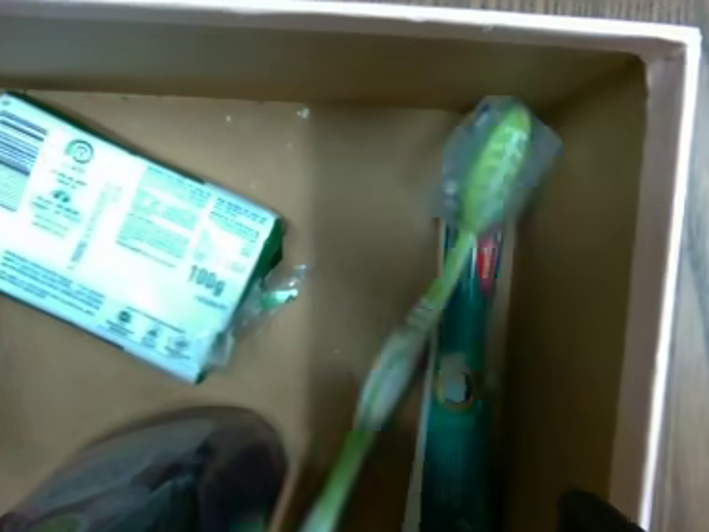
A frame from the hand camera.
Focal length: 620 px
(1) How far ahead along the tool axis is the green-and-white soap packet at column 100, row 229 from the TCP?
Solution: About 0.094 metres.
